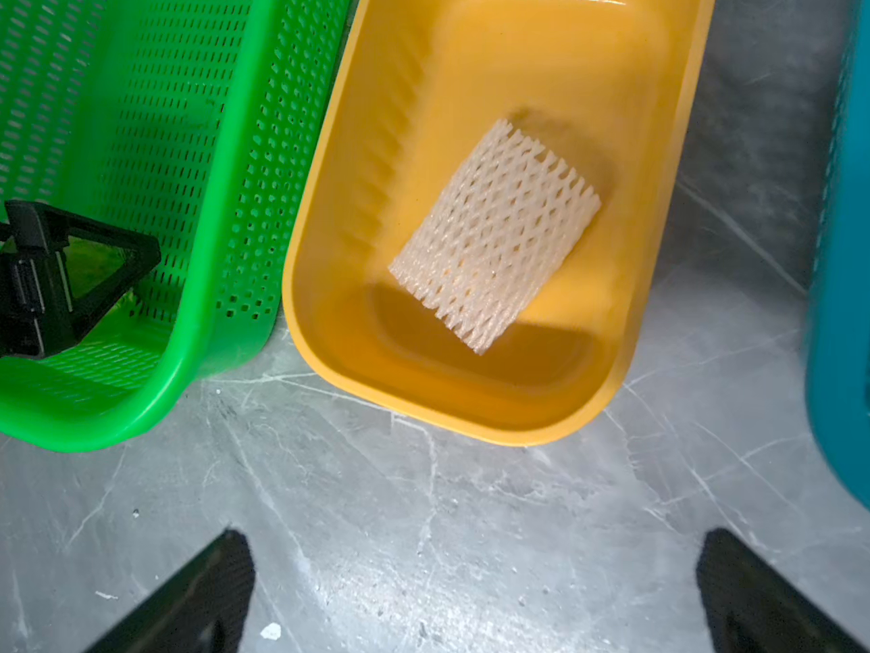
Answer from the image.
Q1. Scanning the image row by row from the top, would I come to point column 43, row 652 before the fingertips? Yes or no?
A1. No.

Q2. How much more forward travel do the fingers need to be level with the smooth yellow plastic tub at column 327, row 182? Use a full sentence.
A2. Depth-wise, along the approach, the smooth yellow plastic tub at column 327, row 182 lies in front of the fingers by 16.1 cm.

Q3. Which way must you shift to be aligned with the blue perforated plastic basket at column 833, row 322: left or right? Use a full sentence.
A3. The blue perforated plastic basket at column 833, row 322 is positioned to the gripper's right.

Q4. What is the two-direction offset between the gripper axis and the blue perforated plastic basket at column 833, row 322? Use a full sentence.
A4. In the gripper frame, pointing the fingers straight at the blue perforated plastic basket at column 833, row 322 calls for a shift of 10.2 cm right and 2.5 cm up.

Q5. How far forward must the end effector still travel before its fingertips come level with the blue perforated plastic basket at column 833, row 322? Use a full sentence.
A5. Projected onto the approach axis, the distance from the fingertips to the blue perforated plastic basket at column 833, row 322 comes to 4.9 cm.

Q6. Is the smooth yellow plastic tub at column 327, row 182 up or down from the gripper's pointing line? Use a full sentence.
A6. To aim directly at the smooth yellow plastic tub at column 327, row 182, the end effector must shift, in its own frame, up.

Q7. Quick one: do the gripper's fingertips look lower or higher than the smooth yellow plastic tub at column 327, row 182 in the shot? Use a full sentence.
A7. In the shot, the gripper's fingertips appear lower than the smooth yellow plastic tub at column 327, row 182.

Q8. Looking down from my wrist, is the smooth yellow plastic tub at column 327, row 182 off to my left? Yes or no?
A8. Yes.

